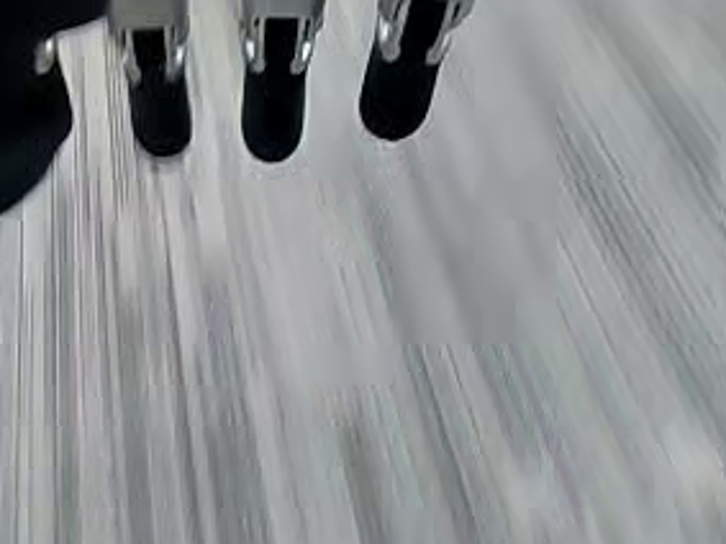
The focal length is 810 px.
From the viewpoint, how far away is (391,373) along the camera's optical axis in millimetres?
708

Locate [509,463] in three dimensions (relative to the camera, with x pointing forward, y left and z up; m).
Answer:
(0.649, -0.109, -0.147)

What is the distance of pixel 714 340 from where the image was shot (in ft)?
2.191

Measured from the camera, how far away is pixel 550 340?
27.29 inches

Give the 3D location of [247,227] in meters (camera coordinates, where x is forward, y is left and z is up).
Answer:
(0.818, 0.116, 0.046)

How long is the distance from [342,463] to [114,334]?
0.919 feet

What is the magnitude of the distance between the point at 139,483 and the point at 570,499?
35.9 centimetres

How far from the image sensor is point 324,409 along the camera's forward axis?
70.3 centimetres

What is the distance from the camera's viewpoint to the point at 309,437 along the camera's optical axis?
2.277 feet

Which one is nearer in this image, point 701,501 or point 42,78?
point 42,78

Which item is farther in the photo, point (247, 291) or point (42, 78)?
point (247, 291)

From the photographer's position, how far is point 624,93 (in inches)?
31.28

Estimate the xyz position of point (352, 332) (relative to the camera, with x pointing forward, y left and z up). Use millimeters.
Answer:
(734, 10, -54)

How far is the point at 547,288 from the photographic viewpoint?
28.18 inches

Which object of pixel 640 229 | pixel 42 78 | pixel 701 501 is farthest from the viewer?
pixel 640 229

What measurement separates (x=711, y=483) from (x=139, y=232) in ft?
1.853

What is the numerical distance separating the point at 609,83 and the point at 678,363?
273 mm

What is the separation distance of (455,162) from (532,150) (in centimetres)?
6.5

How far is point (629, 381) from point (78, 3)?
2.120 ft

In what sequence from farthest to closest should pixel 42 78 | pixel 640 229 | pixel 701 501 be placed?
pixel 640 229
pixel 701 501
pixel 42 78

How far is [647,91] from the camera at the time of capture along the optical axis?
79.2 cm

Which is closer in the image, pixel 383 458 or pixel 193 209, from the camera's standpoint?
pixel 383 458

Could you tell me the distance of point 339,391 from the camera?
2.325 feet
